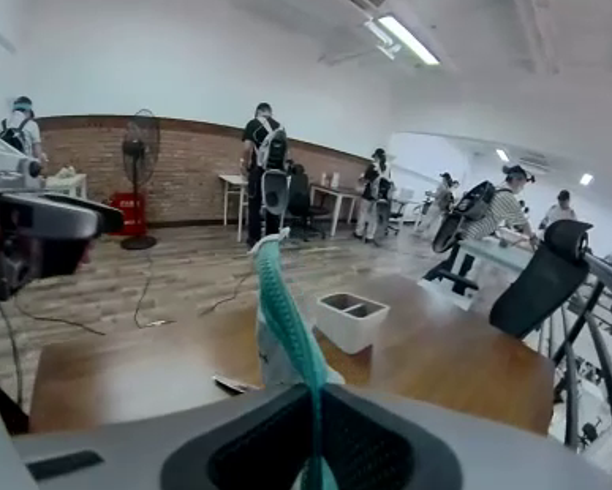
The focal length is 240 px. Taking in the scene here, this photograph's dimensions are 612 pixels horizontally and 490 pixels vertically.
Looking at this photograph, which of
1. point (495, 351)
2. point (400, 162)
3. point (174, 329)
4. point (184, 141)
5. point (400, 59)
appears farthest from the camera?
point (400, 162)

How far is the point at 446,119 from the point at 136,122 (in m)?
4.351

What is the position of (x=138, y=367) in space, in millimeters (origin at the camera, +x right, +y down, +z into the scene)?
(-261, 184, 297)

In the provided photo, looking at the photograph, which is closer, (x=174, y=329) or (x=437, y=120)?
(x=174, y=329)

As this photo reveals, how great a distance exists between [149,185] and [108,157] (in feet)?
2.010

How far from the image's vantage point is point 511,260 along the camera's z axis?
1.407 meters

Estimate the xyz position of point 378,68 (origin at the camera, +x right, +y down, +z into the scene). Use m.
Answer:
(1.250, -3.156, 3.637)

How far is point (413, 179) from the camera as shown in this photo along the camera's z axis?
5122mm

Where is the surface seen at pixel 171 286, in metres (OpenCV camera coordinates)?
(-1.105, 0.329, 1.795)

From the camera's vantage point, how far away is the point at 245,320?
461 millimetres

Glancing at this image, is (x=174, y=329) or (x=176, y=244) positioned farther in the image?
(x=176, y=244)

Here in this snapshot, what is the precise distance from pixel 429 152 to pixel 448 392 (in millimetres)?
5753

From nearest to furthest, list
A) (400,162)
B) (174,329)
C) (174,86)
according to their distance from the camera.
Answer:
1. (174,329)
2. (174,86)
3. (400,162)

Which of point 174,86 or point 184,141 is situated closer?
point 174,86

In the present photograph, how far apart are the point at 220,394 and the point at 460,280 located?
1.324 m

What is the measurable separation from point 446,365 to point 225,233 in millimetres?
3117

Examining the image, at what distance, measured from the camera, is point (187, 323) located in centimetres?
41.8

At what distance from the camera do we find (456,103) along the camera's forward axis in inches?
125.01

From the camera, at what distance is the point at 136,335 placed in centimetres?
35.8

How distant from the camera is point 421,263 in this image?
3297 millimetres

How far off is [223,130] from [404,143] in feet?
11.621

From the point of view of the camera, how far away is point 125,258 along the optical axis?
2.085 meters

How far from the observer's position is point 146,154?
2214 mm
